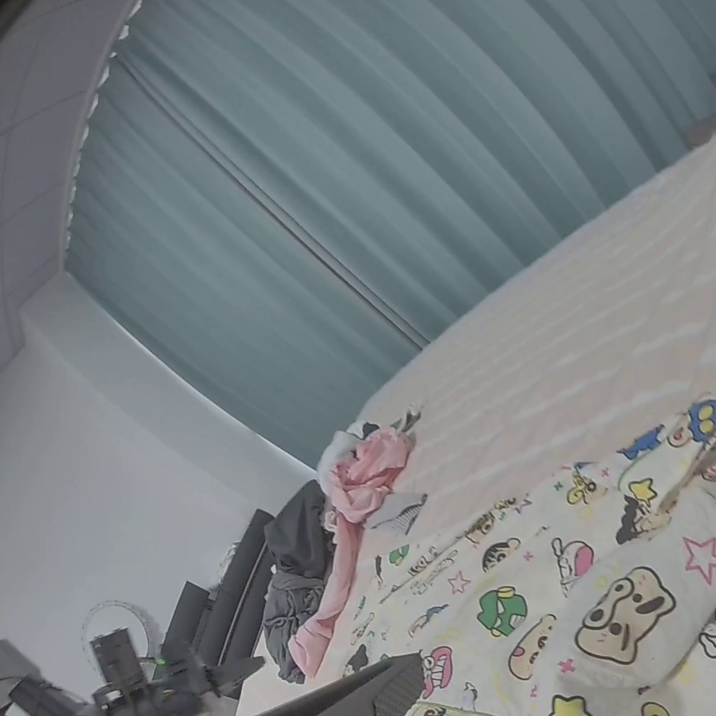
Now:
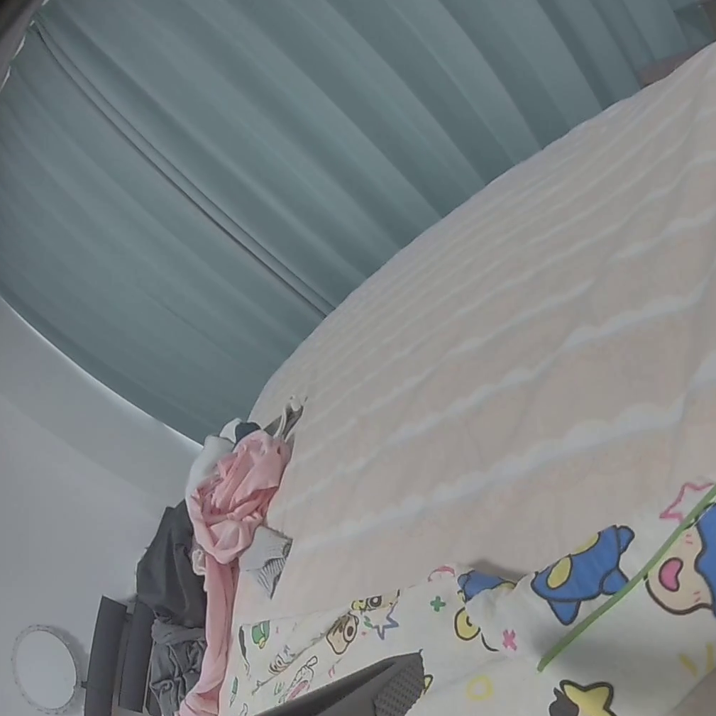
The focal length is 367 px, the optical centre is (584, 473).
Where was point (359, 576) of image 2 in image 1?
[495, 493]
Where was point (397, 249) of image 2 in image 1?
[489, 292]
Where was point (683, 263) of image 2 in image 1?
[700, 304]
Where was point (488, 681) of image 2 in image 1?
[588, 513]
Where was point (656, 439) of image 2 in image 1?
[679, 394]
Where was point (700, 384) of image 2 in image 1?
[702, 366]
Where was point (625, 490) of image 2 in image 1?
[663, 419]
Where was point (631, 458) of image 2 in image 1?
[666, 404]
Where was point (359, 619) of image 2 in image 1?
[496, 516]
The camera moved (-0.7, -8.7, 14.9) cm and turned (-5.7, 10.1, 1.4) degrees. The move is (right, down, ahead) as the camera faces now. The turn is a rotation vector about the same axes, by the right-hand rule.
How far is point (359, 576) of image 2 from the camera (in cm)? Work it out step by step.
In image 1: (495, 493)
Lens distortion: too large to triangulate
Depth: about 24.0 cm
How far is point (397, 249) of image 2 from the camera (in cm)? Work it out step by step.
In image 1: (489, 292)
Lens distortion: too large to triangulate
Depth: about 108.0 cm
